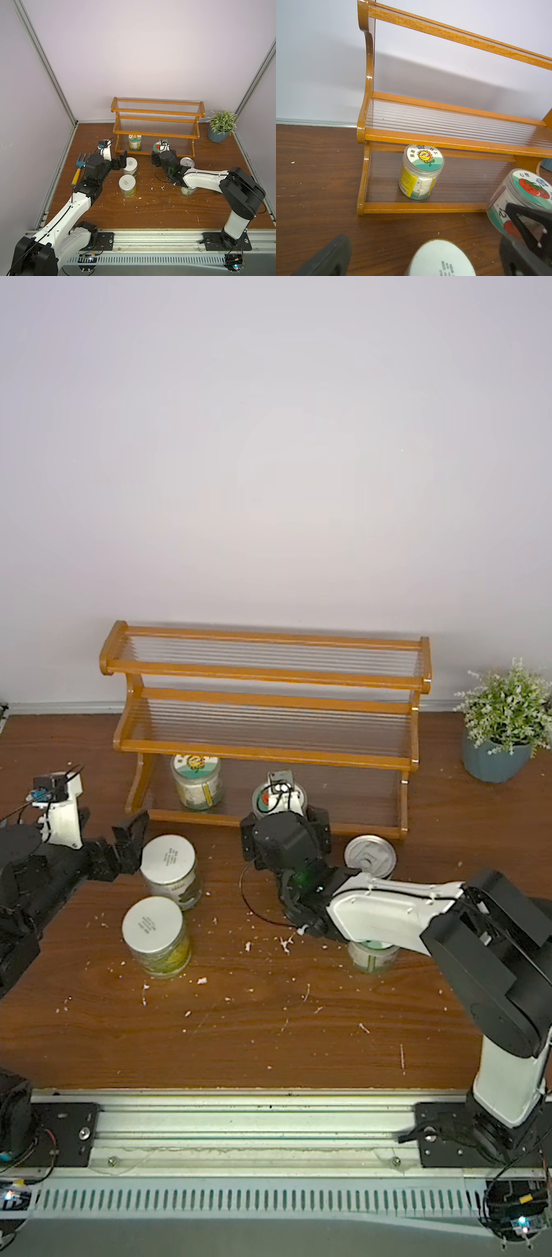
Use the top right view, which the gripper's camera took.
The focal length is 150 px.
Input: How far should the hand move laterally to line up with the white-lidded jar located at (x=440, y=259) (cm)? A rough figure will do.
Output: 2 cm to the right
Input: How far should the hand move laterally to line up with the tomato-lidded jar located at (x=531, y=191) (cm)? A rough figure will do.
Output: 18 cm to the right
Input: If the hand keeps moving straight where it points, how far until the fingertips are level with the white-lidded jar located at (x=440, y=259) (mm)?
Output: 50 mm
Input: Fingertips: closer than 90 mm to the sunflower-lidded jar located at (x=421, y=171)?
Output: no
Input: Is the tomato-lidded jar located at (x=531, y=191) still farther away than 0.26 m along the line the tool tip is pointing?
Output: no
